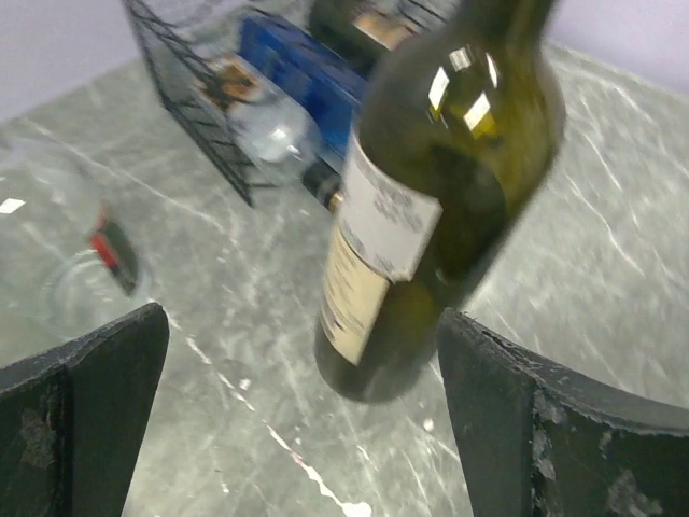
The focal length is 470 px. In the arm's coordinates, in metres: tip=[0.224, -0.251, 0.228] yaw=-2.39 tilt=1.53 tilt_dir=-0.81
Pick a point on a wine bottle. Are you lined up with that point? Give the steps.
Wine bottle: at (424, 195)
Going straight down, the gripper lands at: (312, 472)
Offset right in the image ≈ 0.042 m
Offset up in the image ≈ 0.037 m
Image right, in the arm's axes = (cos(yaw), sin(yaw)) = (cos(-2.39), sin(-2.39)) = (-0.731, -0.683)
Image up, in the arm's axes = (-sin(yaw), cos(yaw)) = (0.683, -0.731)
Move = offset right * image right + offset up * image up = 0.042 * (-0.731, -0.683) + 0.037 * (0.683, -0.731) = (-0.005, -0.056) m
Target = tip + move = (0.224, -0.251) + (-0.005, -0.056) = (0.219, -0.307) m
Length of the move = sqrt((-0.005)^2 + (-0.056)^2) = 0.056 m
Lined up (within 0.02 m)? 0.056 >= 0.02, so no
